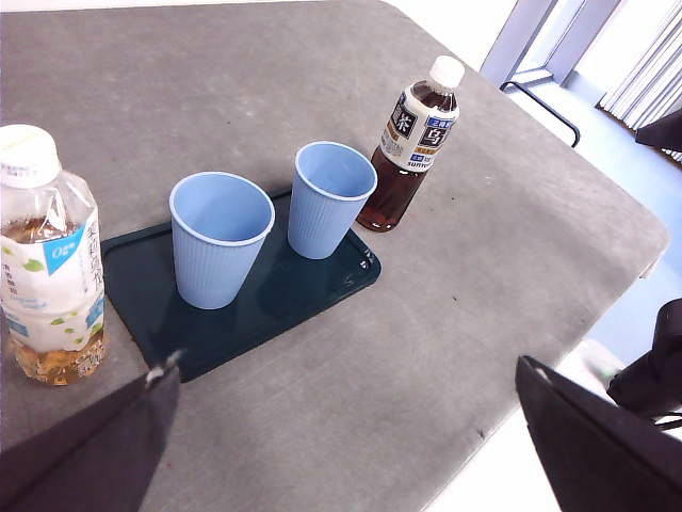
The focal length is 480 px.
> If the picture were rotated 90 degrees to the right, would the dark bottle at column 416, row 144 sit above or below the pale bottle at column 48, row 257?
below
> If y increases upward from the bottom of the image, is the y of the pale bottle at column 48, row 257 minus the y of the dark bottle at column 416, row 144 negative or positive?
negative
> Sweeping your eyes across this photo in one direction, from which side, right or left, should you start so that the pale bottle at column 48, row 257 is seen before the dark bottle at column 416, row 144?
left
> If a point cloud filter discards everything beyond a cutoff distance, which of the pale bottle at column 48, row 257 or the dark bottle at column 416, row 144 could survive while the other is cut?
the pale bottle
